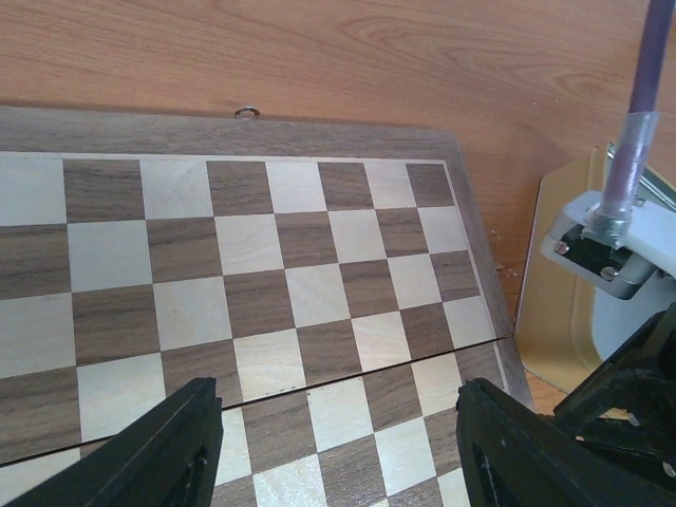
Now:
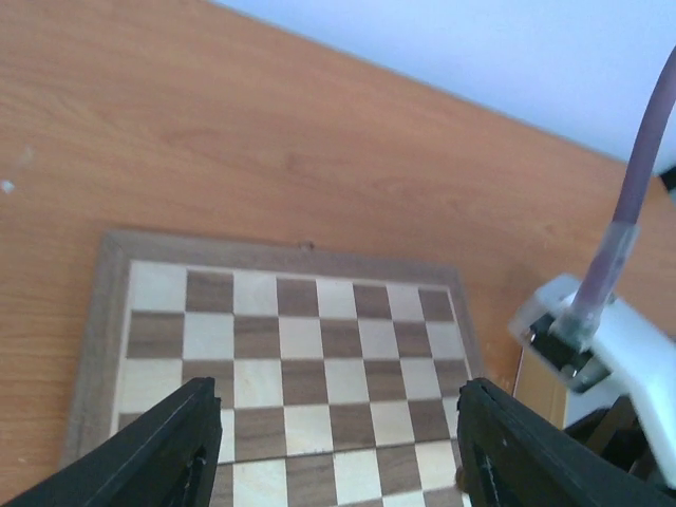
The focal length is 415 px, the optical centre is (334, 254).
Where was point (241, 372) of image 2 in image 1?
[166, 300]
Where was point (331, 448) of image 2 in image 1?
[303, 384]
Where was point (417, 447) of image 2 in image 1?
[415, 366]
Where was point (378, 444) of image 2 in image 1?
[365, 369]
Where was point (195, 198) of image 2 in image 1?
[74, 53]
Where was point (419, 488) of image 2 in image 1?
[419, 414]
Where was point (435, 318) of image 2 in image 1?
[430, 202]
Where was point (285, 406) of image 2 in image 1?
[235, 338]
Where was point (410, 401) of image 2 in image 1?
[403, 311]
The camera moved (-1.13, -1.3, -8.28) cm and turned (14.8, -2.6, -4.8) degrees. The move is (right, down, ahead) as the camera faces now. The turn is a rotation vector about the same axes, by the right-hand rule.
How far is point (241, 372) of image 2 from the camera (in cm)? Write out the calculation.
Same point in image 1: (166, 300)
Lens distortion: small
Without the rotation = (166, 300) rotated by (-14.8, 2.6, 4.8) degrees = (170, 398)
Disparity in x = 170 - 241 = -71 px
Pixels from centre = 170 - 334 = -164 px
Depth = (focal length * move right - pixels from centre * move ahead) / disparity = (415 * (-1.13) - (-164) * (-8.28)) / (-71) = (-468.95 - 1357.92) / (-71) = -1826.87 / (-71) = 25.7 cm
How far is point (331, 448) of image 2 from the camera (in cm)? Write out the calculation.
Same point in image 1: (303, 384)
Lens distortion: small
Without the rotation = (303, 384) rotated by (-14.8, 2.6, 4.8) degrees = (302, 512)
Disparity in y = 512 - 448 = 64 px
Pixels from centre = 512 - 254 = 258 px
Depth = (focal length * move down - pixels from centre * move ahead) / disparity = (415 * (-1.3) - 258 * (-8.28)) / 64 = (-539.5 - (-2136.24)) / 64 = 1596.74 / 64 = 24.9 cm
